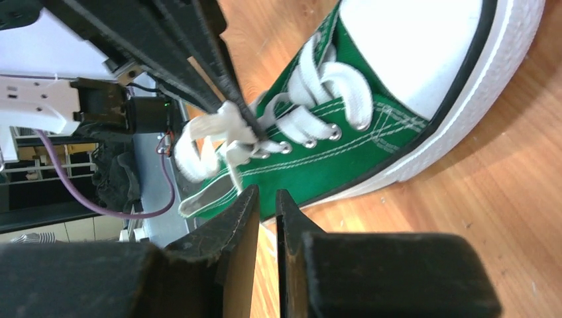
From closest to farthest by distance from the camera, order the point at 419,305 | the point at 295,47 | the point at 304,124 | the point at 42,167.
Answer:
the point at 419,305 → the point at 304,124 → the point at 295,47 → the point at 42,167

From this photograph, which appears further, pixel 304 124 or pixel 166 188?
pixel 166 188

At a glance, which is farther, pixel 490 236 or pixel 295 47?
pixel 295 47

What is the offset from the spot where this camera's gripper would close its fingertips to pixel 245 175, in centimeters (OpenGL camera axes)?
(-1.8, 0.5, -5.7)

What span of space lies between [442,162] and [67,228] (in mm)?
4690

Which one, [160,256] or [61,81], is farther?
[61,81]

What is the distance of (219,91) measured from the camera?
14.3 centimetres

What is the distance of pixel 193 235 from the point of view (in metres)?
0.085

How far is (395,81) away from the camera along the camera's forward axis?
113 millimetres

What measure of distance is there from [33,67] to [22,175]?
4.484 m

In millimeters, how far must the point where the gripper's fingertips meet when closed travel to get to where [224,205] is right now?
95

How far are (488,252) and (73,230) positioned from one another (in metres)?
4.699

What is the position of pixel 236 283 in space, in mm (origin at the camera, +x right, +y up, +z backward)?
(-12, -35, -79)

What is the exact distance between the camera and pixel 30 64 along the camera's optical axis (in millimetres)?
623

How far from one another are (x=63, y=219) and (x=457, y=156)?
13.024ft

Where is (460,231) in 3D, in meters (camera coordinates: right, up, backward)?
(0.088, -0.036, -0.136)

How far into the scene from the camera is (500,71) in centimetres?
9.7

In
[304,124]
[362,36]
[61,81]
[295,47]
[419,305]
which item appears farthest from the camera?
[61,81]

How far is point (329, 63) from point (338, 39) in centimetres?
1.2

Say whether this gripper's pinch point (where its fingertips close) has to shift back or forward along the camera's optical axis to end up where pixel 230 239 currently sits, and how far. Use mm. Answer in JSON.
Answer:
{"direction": "back", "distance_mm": 68}

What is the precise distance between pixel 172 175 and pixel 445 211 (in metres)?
0.482

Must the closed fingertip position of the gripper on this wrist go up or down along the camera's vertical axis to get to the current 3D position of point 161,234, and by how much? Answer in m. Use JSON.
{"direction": "down", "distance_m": 0.167}

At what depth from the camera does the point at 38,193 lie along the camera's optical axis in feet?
12.630

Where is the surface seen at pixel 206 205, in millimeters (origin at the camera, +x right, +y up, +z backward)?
(-61, -41, -243)

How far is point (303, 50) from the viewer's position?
144 mm

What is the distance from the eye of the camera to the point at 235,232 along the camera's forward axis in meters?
0.087

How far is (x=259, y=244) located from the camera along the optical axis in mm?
299
